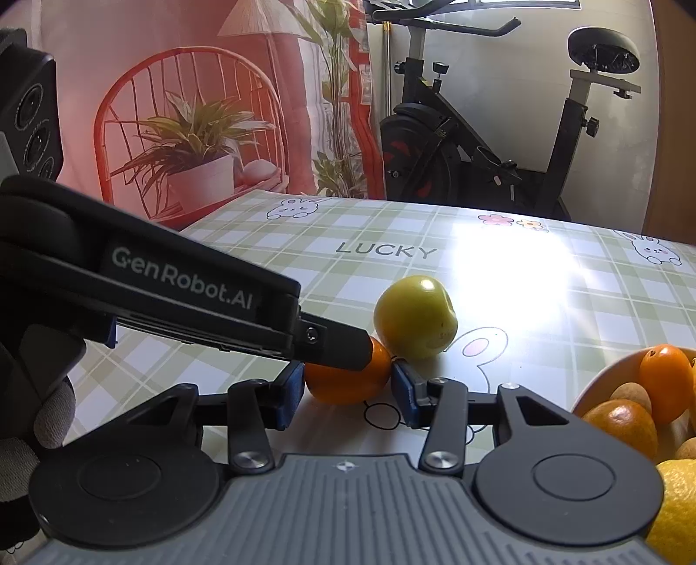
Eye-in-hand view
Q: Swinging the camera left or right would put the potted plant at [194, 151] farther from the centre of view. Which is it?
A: Right
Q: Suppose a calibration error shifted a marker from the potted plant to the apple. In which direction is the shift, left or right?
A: Right
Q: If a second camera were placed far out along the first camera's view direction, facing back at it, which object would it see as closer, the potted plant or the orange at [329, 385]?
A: The potted plant
